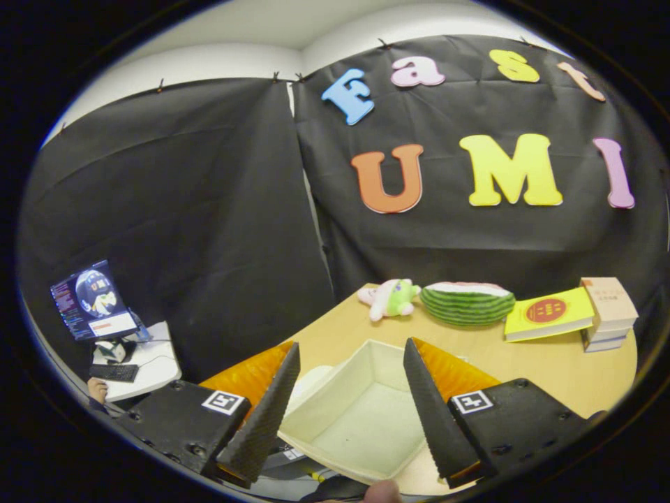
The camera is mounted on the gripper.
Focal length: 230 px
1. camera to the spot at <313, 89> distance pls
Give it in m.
1.104 meters.
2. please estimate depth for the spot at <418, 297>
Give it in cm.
85.7 centimeters.
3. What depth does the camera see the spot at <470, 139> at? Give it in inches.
26.9 inches.
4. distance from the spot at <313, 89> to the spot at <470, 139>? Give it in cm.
104.4 centimeters.
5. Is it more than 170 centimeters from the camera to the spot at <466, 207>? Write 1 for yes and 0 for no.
0
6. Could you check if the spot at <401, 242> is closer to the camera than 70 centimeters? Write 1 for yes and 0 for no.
0
